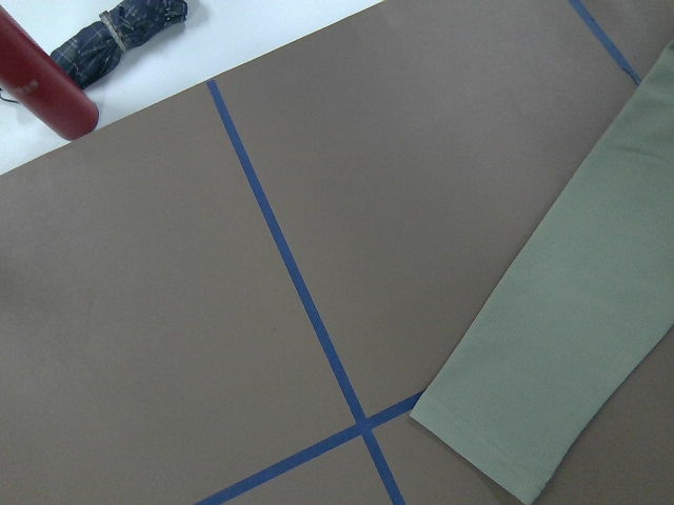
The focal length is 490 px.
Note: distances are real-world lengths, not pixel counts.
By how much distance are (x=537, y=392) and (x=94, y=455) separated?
0.402m

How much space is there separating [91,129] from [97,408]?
0.377 meters

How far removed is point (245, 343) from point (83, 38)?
48.7 cm

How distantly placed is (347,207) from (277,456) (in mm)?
241

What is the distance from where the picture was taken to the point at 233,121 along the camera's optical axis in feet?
1.739

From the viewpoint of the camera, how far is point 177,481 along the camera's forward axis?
0.434m

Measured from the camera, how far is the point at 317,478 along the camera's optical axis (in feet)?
1.394

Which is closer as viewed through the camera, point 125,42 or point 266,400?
point 266,400

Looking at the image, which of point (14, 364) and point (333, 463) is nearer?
point (333, 463)

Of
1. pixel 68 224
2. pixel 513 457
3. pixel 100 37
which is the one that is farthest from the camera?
pixel 100 37

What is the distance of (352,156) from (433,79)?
0.123 m

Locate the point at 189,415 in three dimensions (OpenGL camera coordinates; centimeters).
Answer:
(-13.6, -14.6, -44.9)

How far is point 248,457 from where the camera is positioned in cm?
43.4

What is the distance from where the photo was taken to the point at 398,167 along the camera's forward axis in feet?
1.637

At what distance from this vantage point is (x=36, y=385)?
1.537 ft

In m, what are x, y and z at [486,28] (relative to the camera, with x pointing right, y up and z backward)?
(0.162, 0.248, -0.535)

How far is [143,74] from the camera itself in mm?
664

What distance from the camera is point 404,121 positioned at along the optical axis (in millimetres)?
512

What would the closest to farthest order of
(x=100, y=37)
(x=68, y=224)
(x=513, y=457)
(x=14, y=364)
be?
(x=513, y=457) → (x=14, y=364) → (x=68, y=224) → (x=100, y=37)

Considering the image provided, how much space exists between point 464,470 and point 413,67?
40.3 cm

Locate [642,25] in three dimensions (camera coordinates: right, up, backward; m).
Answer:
(0.327, 0.246, -0.520)

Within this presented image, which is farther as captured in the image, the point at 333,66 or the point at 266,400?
the point at 333,66

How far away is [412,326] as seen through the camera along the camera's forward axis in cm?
45.4
